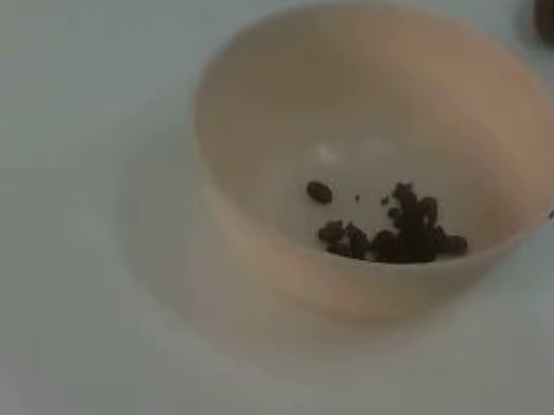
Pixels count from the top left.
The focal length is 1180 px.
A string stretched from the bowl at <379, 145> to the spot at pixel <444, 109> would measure 3.5 centimetres.
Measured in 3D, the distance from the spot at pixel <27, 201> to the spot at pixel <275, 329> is 12.2 centimetres.
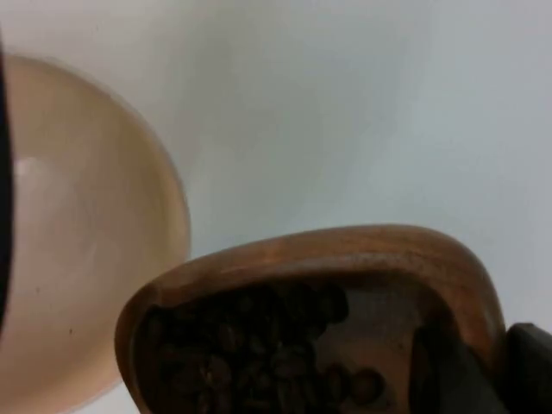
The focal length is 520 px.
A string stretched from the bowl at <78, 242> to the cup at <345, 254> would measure 22.2 centimetres.
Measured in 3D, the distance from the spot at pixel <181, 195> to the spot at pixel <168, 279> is 19.1 centimetres.
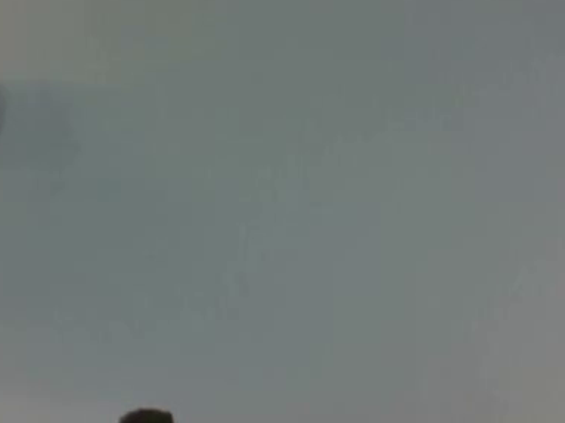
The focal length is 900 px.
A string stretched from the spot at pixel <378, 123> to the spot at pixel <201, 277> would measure 16.2 centimetres.
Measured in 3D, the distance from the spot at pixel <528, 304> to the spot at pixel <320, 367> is 11.6 centimetres.
